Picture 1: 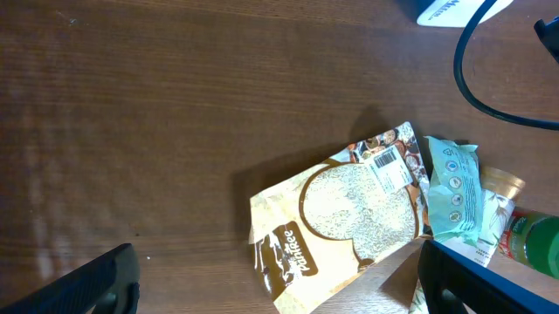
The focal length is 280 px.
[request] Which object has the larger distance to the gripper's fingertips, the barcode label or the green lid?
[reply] the green lid
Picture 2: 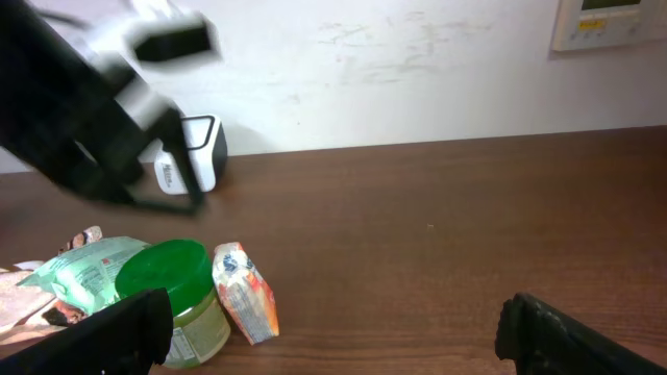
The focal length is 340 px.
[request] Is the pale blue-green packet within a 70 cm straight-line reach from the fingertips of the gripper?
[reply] yes
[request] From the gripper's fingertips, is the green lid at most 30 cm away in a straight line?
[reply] yes
